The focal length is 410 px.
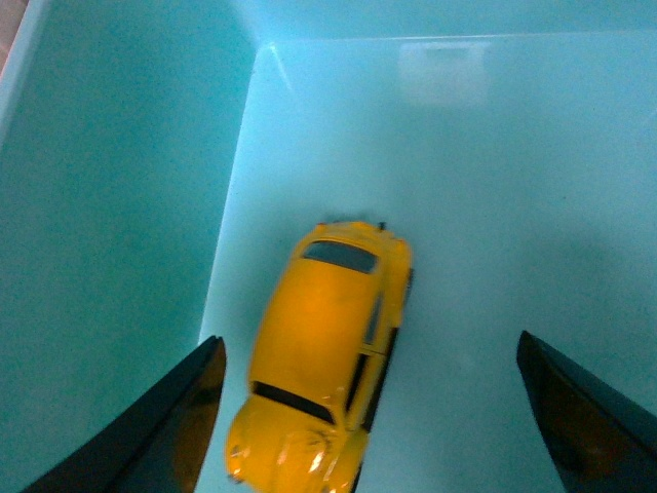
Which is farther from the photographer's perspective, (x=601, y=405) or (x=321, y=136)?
(x=321, y=136)

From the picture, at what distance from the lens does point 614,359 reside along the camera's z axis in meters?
0.144

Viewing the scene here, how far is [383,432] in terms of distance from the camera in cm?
15.1

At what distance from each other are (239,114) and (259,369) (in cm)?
12.5

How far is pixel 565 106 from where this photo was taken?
173 mm

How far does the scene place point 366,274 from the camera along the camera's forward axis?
131mm

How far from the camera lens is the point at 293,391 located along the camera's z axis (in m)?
0.121

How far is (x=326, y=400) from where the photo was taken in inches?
4.69

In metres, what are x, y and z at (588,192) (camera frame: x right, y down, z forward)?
(0.104, -0.024, 0.162)

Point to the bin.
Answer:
(103,205)

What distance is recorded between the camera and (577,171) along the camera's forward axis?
16.5 centimetres

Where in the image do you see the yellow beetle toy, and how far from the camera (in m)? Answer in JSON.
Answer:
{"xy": [323, 365], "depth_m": 0.121}

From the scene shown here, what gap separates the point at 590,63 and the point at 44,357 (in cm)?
22.8

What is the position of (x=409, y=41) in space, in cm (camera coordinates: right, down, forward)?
(3.9, -10.1, 19.5)

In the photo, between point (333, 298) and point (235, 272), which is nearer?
point (333, 298)

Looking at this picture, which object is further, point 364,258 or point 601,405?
point 364,258

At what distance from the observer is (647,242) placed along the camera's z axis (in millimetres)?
153

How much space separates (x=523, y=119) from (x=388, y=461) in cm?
14.9

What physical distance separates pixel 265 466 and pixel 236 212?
107mm
